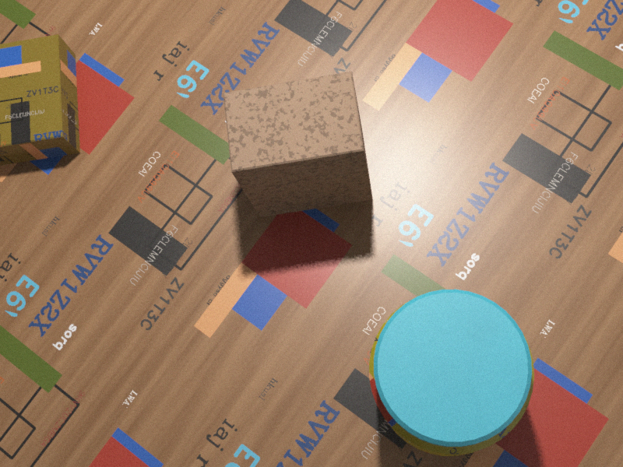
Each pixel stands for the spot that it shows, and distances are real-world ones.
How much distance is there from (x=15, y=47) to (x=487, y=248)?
0.320 m

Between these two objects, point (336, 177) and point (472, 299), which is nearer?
point (472, 299)

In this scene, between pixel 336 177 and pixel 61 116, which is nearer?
pixel 336 177

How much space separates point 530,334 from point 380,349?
0.127 meters

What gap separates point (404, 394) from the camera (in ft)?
1.337

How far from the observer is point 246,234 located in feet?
1.760

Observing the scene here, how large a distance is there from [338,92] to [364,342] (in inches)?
5.82

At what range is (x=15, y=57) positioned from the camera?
21.80 inches

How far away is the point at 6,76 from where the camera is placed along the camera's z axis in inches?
21.69

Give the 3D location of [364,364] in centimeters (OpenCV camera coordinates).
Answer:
(3.0, 7.6, 50.7)

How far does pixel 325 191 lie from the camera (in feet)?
1.656

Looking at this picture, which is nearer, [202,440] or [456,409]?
[456,409]

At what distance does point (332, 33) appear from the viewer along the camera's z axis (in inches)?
22.23

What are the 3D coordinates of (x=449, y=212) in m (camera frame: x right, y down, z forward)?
(0.083, -0.012, 0.525)

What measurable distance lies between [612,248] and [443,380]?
16.3 centimetres

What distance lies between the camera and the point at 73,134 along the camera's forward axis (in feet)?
1.825

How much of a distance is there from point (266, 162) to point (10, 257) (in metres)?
0.200

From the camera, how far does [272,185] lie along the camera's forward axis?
484 mm

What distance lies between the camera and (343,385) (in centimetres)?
50.6

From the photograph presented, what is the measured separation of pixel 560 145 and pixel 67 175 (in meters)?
0.309

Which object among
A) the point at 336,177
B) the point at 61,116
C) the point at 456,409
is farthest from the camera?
the point at 61,116

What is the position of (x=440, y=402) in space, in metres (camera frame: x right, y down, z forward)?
(0.060, 0.078, 0.404)

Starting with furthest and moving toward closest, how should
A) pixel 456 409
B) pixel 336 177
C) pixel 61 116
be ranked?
pixel 61 116
pixel 336 177
pixel 456 409
